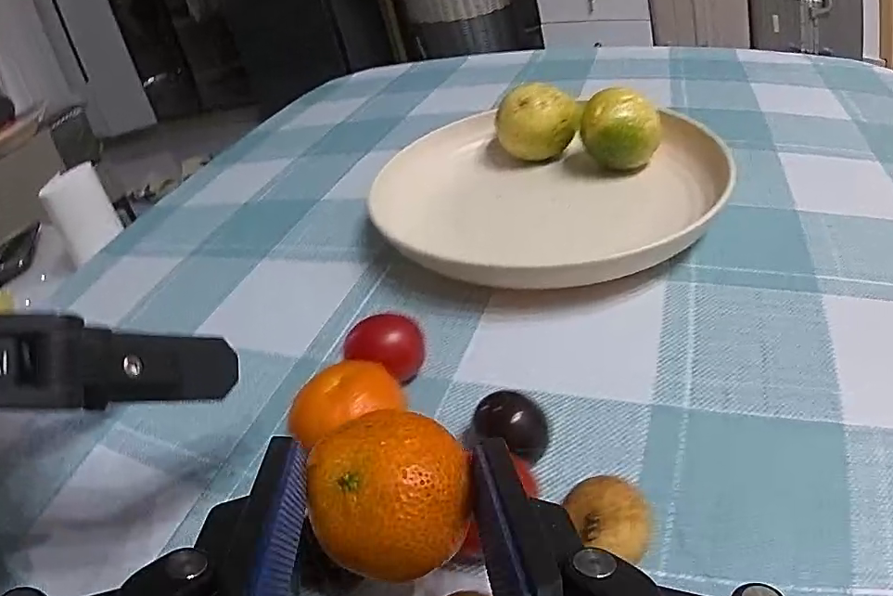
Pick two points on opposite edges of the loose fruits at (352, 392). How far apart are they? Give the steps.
Real size ≈ 3.8 cm
Edge pixels: (288, 420), (393, 376)
Size in pixels = √((393 − 288)² + (420 − 376)²) = 114 px
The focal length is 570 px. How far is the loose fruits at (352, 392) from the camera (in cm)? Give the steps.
Distance from the camera = focal length × real size ÷ size in pixels = 570 × 3.8 ÷ 114 = 19.0 cm
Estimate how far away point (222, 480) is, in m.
0.21
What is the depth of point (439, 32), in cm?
168.0
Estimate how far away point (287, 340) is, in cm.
26.9
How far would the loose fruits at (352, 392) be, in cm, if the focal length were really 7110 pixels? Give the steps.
Distance from the camera = focal length × real size ÷ size in pixels = 7110 × 3.8 ÷ 114 = 237.0 cm
